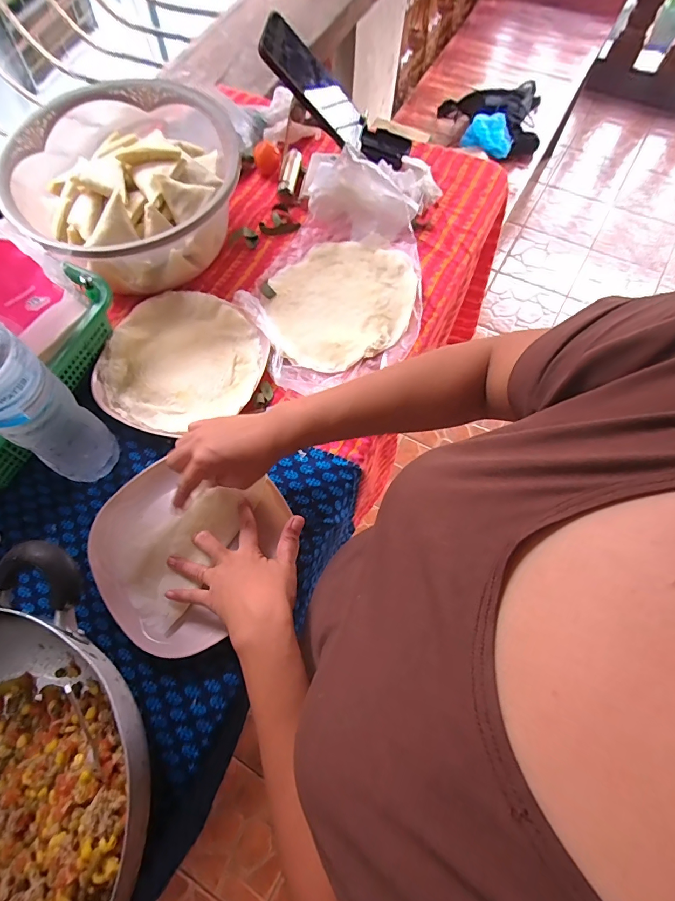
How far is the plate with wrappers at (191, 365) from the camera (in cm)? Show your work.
Opposite edges: (96, 365), (266, 365)
True size across the view ≈ 22.6 cm
Apparent size = 266 − 96 = 170 px
Focal length ≈ 400 px
Depth = focal length × true size ÷ apparent size = 400 × 22.6 ÷ 170 = 53.2 cm
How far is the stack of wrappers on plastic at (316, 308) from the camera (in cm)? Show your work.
Opposite edges: (234, 300), (421, 300)
True size across the view ≈ 26.0 cm
Apparent size = 421 − 234 = 187 px
Depth = focal length × true size ÷ apparent size = 400 × 26.0 ÷ 187 = 55.6 cm
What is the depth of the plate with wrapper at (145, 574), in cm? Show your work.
Opposite edges: (264, 476), (160, 657)
True size across the view ≈ 23.3 cm
Apparent size = √((264 − 160)² + (657 − 476)²) = 209 px
Depth = focal length × true size ÷ apparent size = 400 × 23.3 ÷ 209 = 44.6 cm
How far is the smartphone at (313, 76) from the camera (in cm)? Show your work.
Opposite edges: (263, 28), (361, 144)
True size across the view ≈ 19.9 cm
Apparent size = √((361 − 263)² + (144 − 28)²) = 152 px
Depth = focal length × true size ÷ apparent size = 400 × 19.9 ÷ 152 = 52.4 cm
